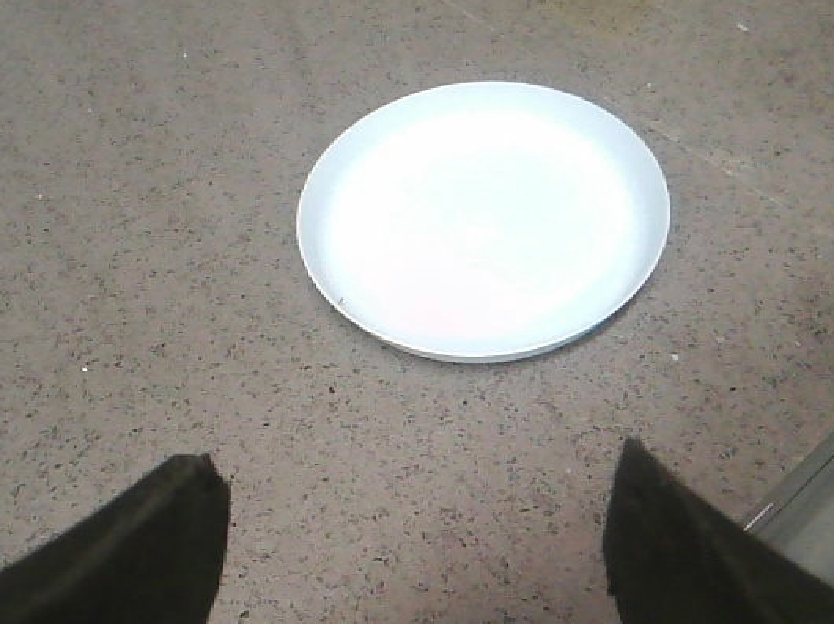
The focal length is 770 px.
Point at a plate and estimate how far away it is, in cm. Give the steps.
Location: (480, 219)
Endpoints: (298, 222), (669, 222)
Apparent size = 669 - 298 = 371 px
Actual size ≈ 18.2 cm
Distance = focal length × actual size / apparent size = 770 × 18.2 / 371 = 37.8 cm
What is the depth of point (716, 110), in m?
0.435
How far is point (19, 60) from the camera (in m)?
0.530
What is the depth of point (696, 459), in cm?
31.9
